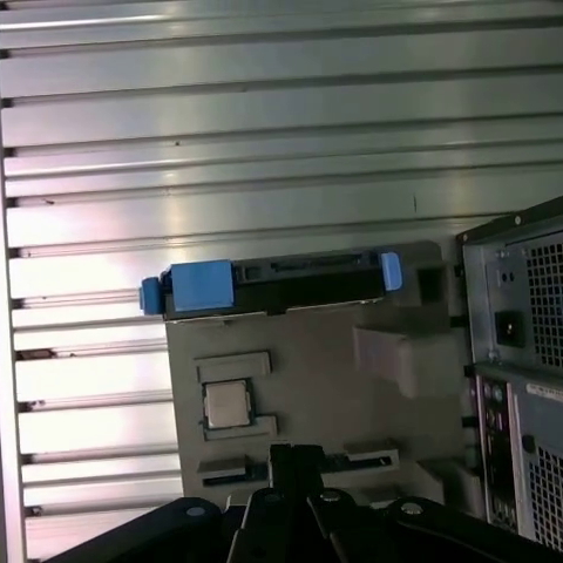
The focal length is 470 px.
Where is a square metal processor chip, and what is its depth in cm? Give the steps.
Location: (228, 399)
Endpoints: (226, 383), (229, 427)
Size in pixels = √((229 - 226)² + (427 - 383)²) = 44 px
Physical size ≈ 3.2 cm
Depth = focal length · physical size / size in pixels = 470 · 3.2 / 44 = 34.2 cm
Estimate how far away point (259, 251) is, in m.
0.366
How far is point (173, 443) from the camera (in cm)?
35.8
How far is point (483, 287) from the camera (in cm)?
35.4
